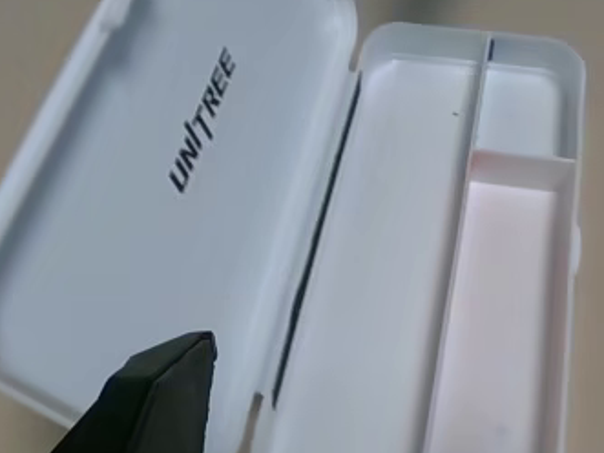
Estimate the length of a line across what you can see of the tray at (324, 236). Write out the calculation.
Real size: about 15.8 cm
Endpoints: (52, 90), (568, 367)
Size in the image = sqrt((568 - 52)^2 + (367 - 90)^2) = 586 px
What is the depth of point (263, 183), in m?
0.229
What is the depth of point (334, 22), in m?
0.279
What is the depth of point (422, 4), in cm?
31.5
